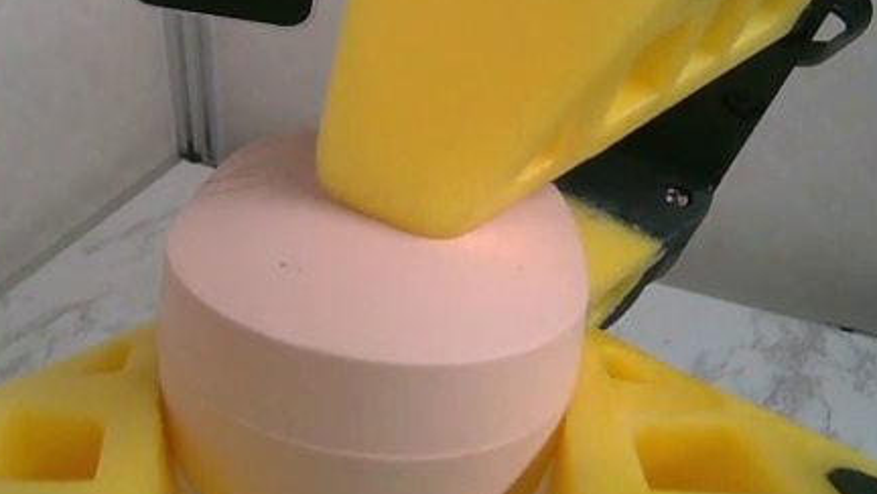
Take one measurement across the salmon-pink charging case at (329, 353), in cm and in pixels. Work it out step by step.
Actual size ≈ 3.4 cm
Edges: (160, 316), (564, 405)
Size in the image = √((564 − 160)² + (405 − 316)²) = 414 px
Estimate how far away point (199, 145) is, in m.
0.89
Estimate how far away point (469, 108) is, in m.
0.07
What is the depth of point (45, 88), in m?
0.68
